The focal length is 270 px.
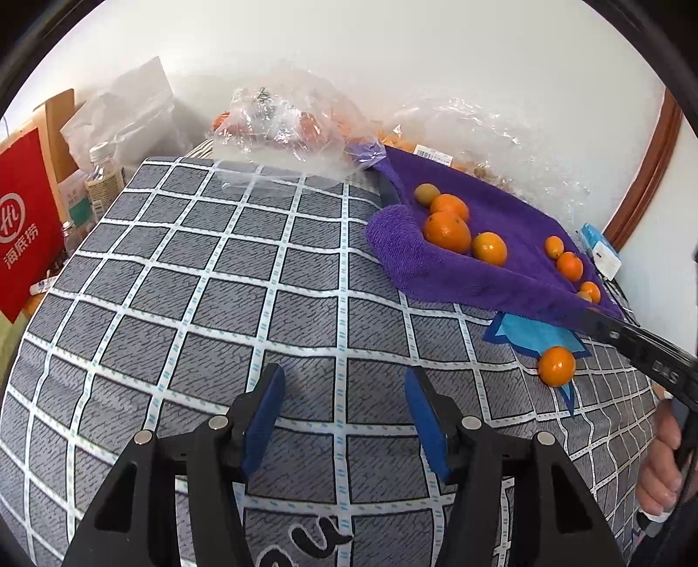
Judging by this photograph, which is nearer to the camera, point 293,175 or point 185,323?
point 185,323

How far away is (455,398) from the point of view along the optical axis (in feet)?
0.439

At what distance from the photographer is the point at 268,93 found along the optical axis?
242 millimetres

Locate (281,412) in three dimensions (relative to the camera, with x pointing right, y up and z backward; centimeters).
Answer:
(-2.8, -4.9, -11.1)

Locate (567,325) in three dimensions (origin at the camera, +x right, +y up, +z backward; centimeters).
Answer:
(22.8, -2.3, -20.4)

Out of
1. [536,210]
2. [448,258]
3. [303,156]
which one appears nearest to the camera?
[448,258]

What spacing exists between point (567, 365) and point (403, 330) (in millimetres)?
132

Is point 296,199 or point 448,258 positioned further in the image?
point 296,199

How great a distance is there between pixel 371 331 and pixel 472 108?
1.305 ft

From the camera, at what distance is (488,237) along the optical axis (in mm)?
202

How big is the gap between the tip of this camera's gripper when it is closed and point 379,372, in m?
0.018

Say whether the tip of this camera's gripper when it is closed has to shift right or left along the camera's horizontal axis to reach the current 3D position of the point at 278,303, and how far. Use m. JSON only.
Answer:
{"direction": "left", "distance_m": 0.037}

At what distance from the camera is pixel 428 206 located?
0.829 ft

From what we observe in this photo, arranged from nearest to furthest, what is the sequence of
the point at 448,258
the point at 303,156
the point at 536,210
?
the point at 448,258, the point at 303,156, the point at 536,210

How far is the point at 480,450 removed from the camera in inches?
2.35

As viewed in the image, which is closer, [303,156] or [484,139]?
[303,156]

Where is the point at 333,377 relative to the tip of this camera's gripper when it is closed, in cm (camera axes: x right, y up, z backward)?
(-0.6, -0.1, 0.3)

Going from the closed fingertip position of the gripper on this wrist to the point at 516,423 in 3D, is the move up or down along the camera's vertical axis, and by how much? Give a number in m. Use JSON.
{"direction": "down", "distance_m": 0.040}

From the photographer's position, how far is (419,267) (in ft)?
0.524

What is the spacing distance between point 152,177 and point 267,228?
13.7cm

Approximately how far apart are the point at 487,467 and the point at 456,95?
521mm

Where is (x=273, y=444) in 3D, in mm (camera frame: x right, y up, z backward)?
(-30, -60, -100)

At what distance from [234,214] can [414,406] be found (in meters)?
0.181

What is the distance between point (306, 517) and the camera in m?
0.080

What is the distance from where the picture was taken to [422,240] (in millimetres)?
152

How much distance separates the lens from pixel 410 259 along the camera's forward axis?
0.159 metres

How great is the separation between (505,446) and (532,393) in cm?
12.2
